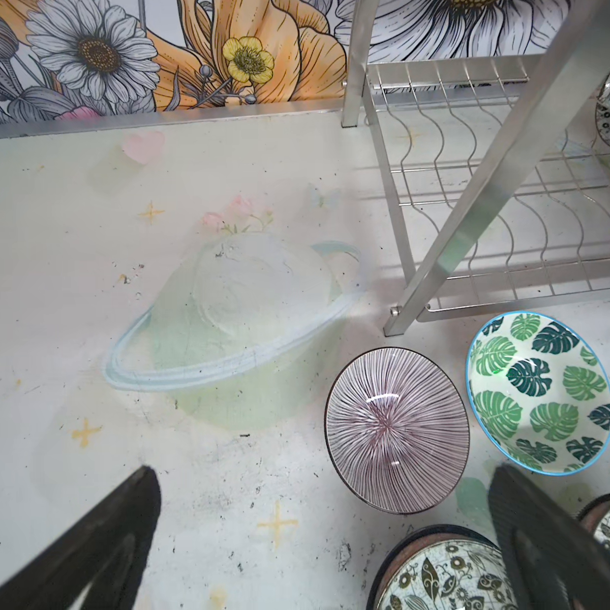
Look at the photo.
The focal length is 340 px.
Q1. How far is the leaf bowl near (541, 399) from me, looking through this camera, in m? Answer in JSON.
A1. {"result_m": 0.322}

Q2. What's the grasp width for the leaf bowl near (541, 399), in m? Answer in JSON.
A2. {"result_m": 0.111}

